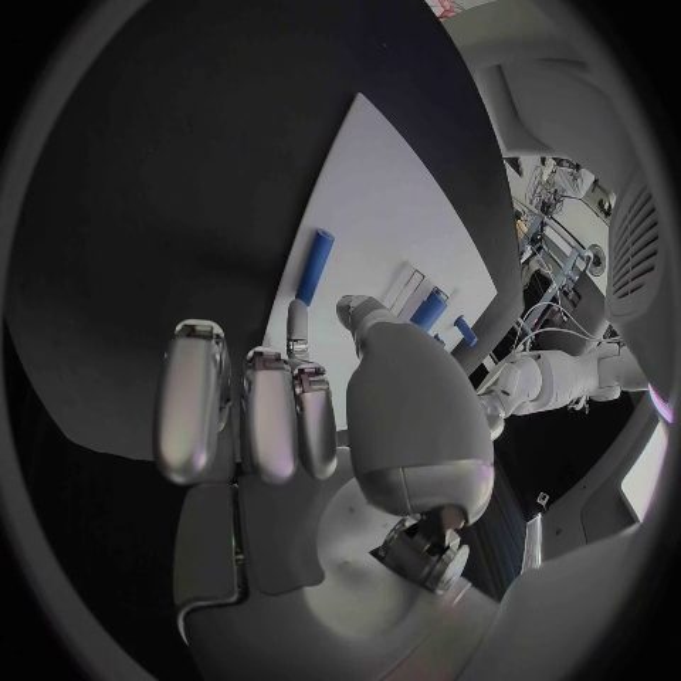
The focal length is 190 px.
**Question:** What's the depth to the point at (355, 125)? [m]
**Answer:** 0.093m.

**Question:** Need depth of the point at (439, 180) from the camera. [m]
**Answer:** Estimated at 0.136m.

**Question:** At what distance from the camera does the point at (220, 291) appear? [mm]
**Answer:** I'd say 135mm.

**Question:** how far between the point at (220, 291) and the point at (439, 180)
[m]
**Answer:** Best guess: 0.205m.

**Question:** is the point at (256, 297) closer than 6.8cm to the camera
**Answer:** No

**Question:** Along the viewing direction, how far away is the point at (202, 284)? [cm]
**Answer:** It's 12.5cm away.

